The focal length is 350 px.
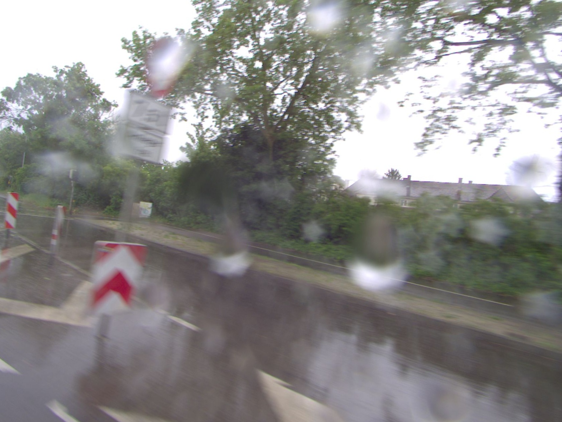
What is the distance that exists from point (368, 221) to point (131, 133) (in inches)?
469

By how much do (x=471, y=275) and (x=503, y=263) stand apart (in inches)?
37.8

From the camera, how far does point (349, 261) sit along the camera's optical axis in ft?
45.9

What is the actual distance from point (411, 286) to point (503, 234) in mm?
3383

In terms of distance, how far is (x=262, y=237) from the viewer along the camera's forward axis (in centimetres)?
1810

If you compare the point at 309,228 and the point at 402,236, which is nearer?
the point at 402,236

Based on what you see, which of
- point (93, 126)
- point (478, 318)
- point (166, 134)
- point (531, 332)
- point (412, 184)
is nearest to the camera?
point (93, 126)

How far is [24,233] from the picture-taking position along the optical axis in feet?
32.3

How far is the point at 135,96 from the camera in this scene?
348 cm

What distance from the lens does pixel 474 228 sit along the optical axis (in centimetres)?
1140

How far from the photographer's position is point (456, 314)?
7.30 metres

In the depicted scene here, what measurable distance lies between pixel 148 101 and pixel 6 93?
33.4 m

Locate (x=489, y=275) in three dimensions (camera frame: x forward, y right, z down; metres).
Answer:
(10.93, 6.46, 1.92)

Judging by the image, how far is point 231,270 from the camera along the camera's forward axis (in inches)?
409

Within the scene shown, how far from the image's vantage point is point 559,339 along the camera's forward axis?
6182 mm

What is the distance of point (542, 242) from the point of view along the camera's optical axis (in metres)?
10.7

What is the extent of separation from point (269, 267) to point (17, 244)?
7.36 meters

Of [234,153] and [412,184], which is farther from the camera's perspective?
[412,184]

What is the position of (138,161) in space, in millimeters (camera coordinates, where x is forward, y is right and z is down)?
(3601, -1496, -499)

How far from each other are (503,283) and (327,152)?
989 cm

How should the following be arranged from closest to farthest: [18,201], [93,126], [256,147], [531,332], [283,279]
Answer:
[93,126] < [531,332] < [283,279] < [18,201] < [256,147]

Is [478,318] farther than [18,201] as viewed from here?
No

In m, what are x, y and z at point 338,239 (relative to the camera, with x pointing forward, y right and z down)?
(17.17, 2.82, 1.34)
